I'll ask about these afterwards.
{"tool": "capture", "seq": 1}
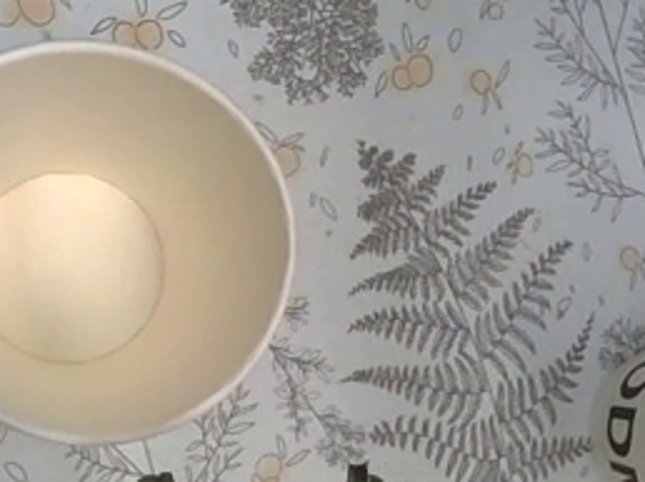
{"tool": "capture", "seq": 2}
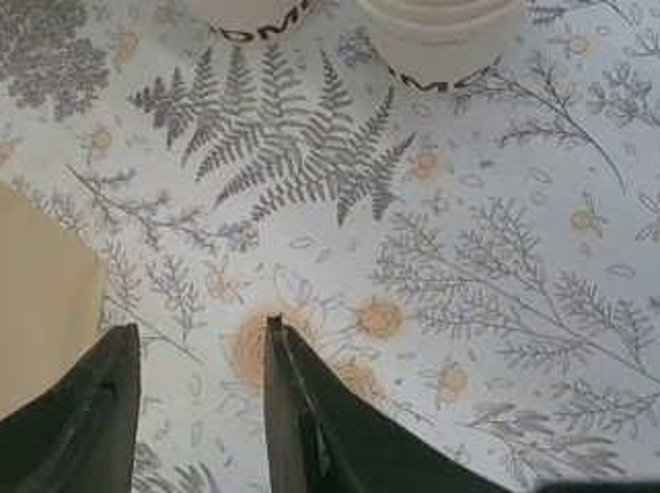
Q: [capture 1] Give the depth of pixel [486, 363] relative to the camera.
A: I'd say 36 centimeters.
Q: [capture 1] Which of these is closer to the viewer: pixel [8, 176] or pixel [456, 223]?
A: Pretty sure it's pixel [8, 176].
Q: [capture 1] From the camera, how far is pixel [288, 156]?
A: 34 centimeters.
